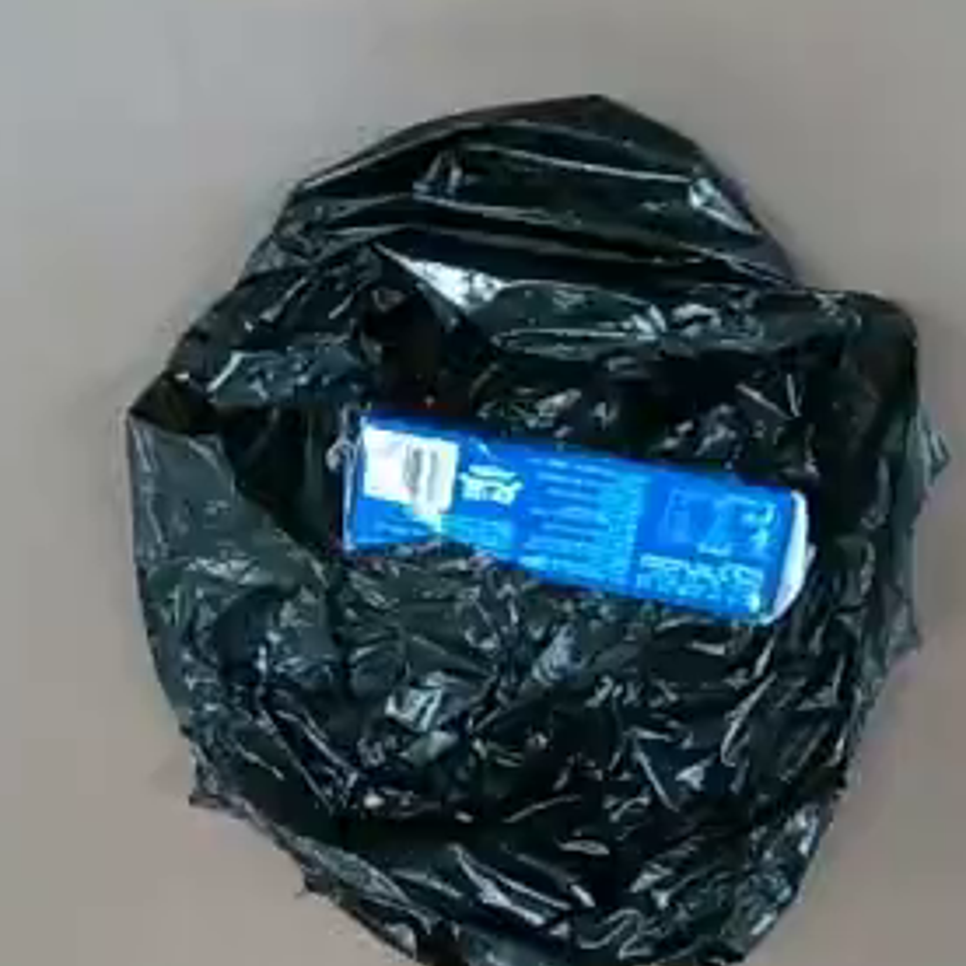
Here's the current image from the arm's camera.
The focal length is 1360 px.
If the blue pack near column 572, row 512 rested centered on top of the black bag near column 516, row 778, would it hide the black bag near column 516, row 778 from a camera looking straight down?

no

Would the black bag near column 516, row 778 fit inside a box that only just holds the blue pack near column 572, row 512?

no

